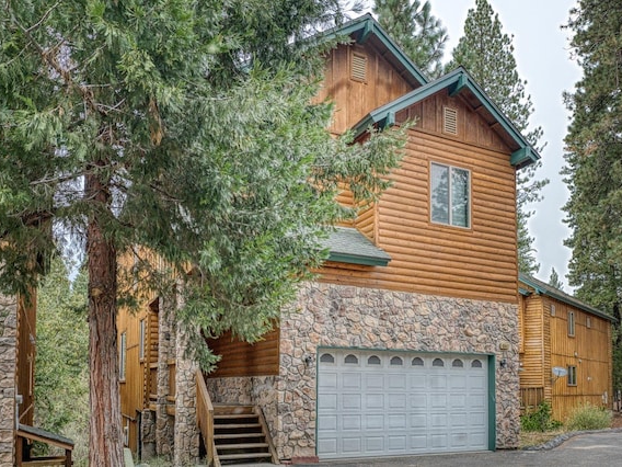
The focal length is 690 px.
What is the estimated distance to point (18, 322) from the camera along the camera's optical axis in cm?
1056

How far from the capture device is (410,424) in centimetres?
1358

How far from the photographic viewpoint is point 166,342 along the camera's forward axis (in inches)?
594

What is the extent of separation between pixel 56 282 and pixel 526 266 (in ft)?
93.1

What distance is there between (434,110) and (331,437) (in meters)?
7.07

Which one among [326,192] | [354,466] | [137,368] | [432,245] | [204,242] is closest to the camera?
[204,242]

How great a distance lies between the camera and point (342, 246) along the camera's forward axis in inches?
515

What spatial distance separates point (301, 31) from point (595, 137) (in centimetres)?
1647

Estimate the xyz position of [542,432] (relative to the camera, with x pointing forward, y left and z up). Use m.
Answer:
(19.54, -6.58, -5.65)

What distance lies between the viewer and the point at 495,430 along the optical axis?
573 inches

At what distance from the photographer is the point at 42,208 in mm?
6866

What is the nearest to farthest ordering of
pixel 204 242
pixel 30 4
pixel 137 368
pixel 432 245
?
pixel 30 4, pixel 204 242, pixel 432 245, pixel 137 368

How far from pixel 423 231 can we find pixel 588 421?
29.8 ft

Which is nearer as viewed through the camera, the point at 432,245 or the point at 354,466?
the point at 354,466

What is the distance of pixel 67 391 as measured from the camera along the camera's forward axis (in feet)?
82.5

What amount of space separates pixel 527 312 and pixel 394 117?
11.6 meters

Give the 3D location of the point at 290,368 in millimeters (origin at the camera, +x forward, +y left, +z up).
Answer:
(12169, 357, -2383)

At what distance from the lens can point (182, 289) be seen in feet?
27.9

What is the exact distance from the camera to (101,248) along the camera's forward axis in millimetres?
7863

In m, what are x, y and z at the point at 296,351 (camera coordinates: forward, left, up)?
(12.28, 0.26, -2.09)

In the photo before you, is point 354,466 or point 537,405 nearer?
point 354,466

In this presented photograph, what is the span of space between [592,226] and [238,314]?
1840cm

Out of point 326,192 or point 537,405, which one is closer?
point 326,192
